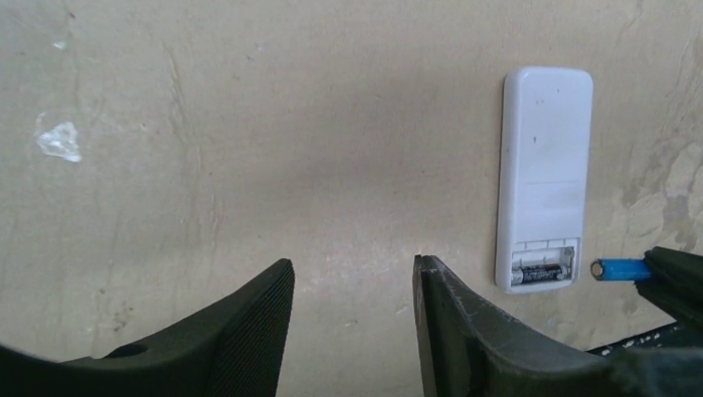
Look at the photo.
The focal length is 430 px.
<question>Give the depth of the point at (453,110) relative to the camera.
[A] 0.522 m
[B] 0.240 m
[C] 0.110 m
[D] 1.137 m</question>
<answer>B</answer>
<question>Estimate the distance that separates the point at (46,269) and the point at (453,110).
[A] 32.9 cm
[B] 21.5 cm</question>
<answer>B</answer>
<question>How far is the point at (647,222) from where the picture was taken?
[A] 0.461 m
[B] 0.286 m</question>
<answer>B</answer>
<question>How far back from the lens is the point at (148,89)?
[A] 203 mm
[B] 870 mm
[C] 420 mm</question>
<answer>A</answer>
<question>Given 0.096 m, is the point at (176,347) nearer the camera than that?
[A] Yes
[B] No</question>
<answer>A</answer>
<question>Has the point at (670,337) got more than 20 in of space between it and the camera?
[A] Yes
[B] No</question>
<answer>B</answer>
